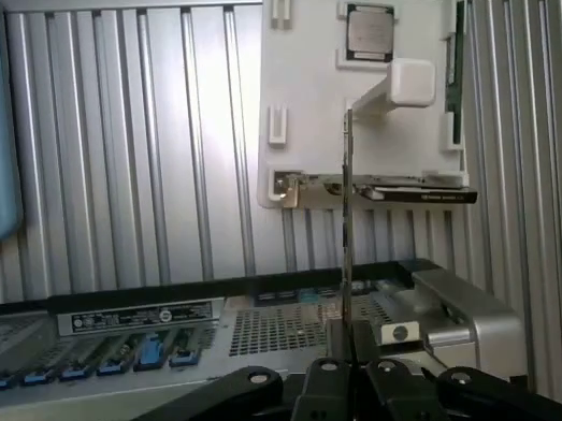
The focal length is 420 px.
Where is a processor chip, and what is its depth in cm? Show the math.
Pixel: (369, 22)
Opposite edges: (369, 60), (371, 5)
Size in the image = √((371 − 369)² + (60 − 5)²) = 55 px
Real size ≈ 5.1 cm
Depth = focal length × real size ÷ size in the image = 420 × 5.1 ÷ 55 = 38.9 cm
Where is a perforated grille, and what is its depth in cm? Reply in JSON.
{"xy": [292, 325], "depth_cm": 30.1}
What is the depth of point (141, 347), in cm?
29.2
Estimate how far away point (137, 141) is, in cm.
38.7
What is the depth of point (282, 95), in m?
0.395
